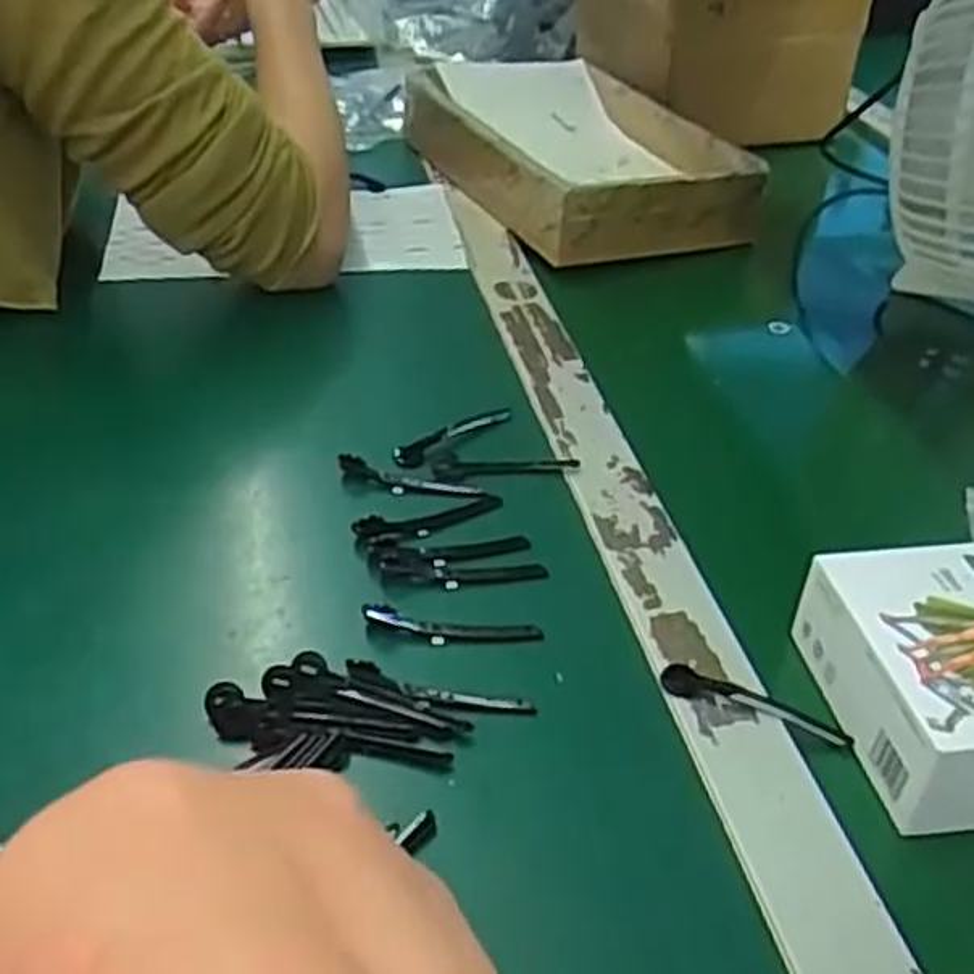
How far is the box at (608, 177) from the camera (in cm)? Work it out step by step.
Endpoints: (418, 68), (742, 245)
Actual size ≈ 28.6 cm
Size in pixels = √((742 − 418)² + (245 − 68)²) = 369 px
Focal length ≈ 1040 px
Depth = focal length × actual size / size in pixels = 1040 × 28.6 / 369 = 80.6 cm
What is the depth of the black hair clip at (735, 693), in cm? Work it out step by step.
Endpoints: (659, 675), (853, 739)
Actual size ≈ 8.0 cm
Size in pixels = √((853 − 659)² + (739 − 675)²) = 204 px
Depth = focal length × actual size / size in pixels = 1040 × 8.0 / 204 = 40.8 cm
